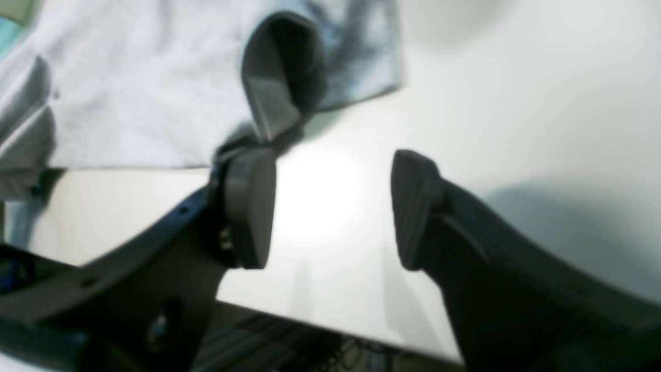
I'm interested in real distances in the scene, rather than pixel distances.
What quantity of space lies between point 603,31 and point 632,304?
166 mm

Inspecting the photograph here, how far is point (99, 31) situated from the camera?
33.5cm

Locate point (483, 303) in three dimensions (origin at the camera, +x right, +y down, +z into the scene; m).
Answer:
(0.035, 0.026, 0.064)

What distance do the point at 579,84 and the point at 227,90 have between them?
0.243 m

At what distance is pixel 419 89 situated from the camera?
0.185 metres

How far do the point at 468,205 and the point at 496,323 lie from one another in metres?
0.029

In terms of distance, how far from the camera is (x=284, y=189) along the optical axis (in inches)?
8.65

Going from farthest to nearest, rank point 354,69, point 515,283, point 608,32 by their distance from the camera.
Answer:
point 354,69
point 608,32
point 515,283

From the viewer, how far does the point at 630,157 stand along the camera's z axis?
0.135m

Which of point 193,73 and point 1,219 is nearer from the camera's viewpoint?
point 193,73

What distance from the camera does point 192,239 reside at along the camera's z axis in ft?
0.239

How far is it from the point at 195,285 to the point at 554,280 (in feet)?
0.264

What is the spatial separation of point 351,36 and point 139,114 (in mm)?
233

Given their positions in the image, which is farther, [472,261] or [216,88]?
[216,88]

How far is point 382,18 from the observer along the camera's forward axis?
196 mm

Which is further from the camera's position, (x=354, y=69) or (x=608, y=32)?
(x=354, y=69)

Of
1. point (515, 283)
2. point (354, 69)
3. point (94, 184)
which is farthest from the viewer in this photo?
point (94, 184)

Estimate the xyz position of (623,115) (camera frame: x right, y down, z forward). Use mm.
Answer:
(143, -34, 137)

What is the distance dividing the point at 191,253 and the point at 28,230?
1.706ft

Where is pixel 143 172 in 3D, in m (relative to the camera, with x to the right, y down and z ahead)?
(-0.199, -0.014, 0.303)

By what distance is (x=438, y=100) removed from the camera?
179 mm

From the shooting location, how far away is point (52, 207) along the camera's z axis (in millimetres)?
378

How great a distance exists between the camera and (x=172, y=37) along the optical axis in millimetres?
283
